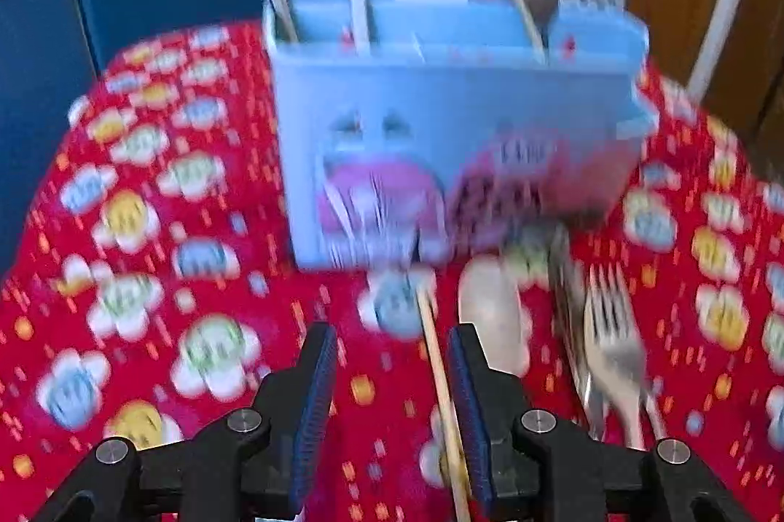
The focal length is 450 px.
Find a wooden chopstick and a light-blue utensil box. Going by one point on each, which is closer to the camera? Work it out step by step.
Wooden chopstick: pixel (425, 297), depth ≈ 20.3 cm
Light-blue utensil box: pixel (425, 145), depth ≈ 17.0 cm
Depths: 17.0 < 20.3
Closer: light-blue utensil box
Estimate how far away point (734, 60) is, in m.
1.054
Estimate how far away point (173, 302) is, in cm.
19.1
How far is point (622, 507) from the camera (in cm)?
6.0
